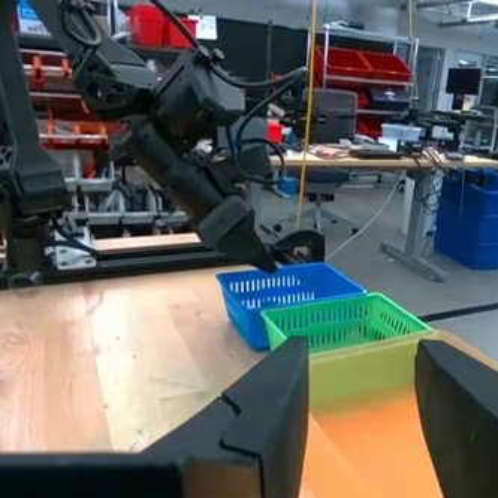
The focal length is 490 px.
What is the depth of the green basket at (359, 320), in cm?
53.5
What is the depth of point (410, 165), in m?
2.70
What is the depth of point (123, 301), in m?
0.62
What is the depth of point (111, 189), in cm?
221.6
